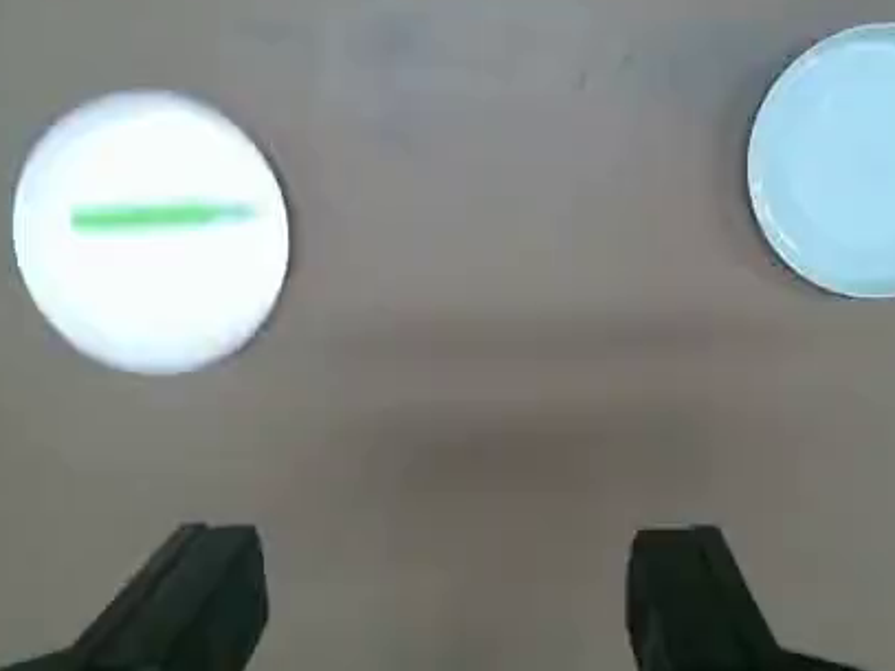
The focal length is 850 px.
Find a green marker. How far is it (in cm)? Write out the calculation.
Pixel: (190, 212)
Edge pixels: (71, 220), (253, 213)
Apparent size = √((253 − 71)² + (220 − 213)²) = 182 px
Real size ≈ 12.3 cm
Depth = focal length × real size / apparent size = 850 × 12.3 / 182 = 57.4 cm
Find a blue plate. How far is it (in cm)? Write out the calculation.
Pixel: (885, 146)
Edge pixels: (882, 25), (882, 295)
Apparent size = 295 − 25 = 270 px
Real size ≈ 18.5 cm
Depth = focal length × real size / apparent size = 850 × 18.5 / 270 = 58.2 cm
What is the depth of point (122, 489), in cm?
60.4
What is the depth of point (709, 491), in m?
0.616
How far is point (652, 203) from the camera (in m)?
0.592
